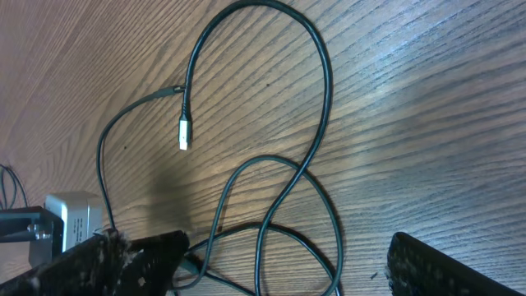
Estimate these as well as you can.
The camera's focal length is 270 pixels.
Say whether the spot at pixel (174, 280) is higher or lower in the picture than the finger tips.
lower
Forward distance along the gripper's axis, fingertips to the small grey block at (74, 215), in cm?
6.5
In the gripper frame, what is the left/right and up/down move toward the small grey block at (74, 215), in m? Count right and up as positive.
(-0.122, -0.042)
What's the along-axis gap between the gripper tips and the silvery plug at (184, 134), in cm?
15.6
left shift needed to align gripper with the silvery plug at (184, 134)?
yes
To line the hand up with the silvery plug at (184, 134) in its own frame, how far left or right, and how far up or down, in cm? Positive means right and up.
(-7.1, -2.1)
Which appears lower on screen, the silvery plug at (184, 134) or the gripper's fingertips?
the gripper's fingertips
